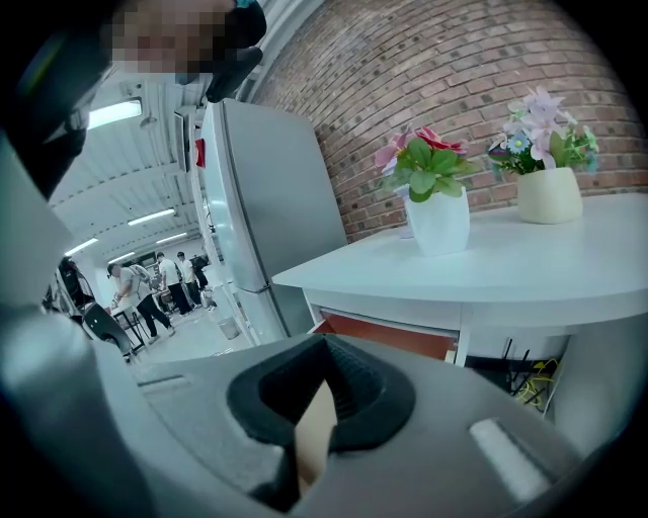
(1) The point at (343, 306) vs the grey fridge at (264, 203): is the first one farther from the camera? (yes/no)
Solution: No.
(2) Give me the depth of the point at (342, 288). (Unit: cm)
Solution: Close to 17.2 centimetres.
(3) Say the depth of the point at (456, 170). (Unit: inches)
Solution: It's 3.8 inches away.
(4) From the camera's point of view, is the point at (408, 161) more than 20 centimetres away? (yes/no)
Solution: No.
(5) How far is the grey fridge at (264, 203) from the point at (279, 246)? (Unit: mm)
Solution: Somewhere around 170 millimetres.
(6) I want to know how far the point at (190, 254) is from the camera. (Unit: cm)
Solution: It's roughly 418.4 centimetres from the lens.
